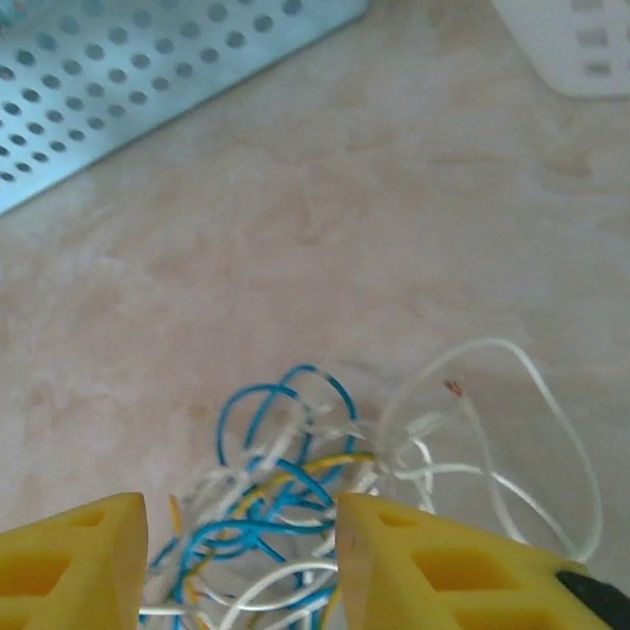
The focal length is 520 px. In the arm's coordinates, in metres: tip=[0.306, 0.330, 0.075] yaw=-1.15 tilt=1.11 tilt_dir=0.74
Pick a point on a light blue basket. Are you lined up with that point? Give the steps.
Light blue basket: at (68, 80)
Going straight down, the gripper lands at: (366, 561)
Offset right in the picture ≈ -0.101 m
Offset up in the picture ≈ 0.219 m
Picture right, in the arm's axes = (cos(yaw), sin(yaw)) = (cos(-1.15), sin(-1.15)) = (0.408, -0.913)
Picture up, in the arm's axes = (-sin(yaw), cos(yaw)) = (0.913, 0.408)
Move = offset right × picture right + offset up × picture up = -0.101 × (0.408, -0.913) + 0.219 × (0.913, 0.408) = (0.159, 0.182) m
New position = tip + move = (0.306, 0.330) + (0.159, 0.182) = (0.465, 0.512) m
Length of the move = √(0.159² + 0.182²) = 0.242 m
Lined up (within 0.02 m)? 0.242 ≥ 0.02, so no
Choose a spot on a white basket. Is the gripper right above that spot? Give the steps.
White basket: at (590, 46)
Going straight down, the gripper lands at: (366, 561)
Offset right in the picture ≈ 0.089 m
Offset up in the picture ≈ 0.111 m
Picture right, in the arm's axes = (cos(yaw), sin(yaw)) = (cos(-1.15), sin(-1.15)) = (0.408, -0.913)
Picture up, in the arm's axes = (-sin(yaw), cos(yaw)) = (0.913, 0.408)
Move = offset right × picture right + offset up × picture up = 0.089 × (0.408, -0.913) + 0.111 × (0.913, 0.408) = (0.138, -0.036) m
New position = tip + move = (0.306, 0.330) + (0.138, -0.036) = (0.444, 0.294) m
Length of the move = √(0.138² + (-0.036)²) = 0.143 m
Lined up (within 0.02 m)? 0.143 ≥ 0.02, so no
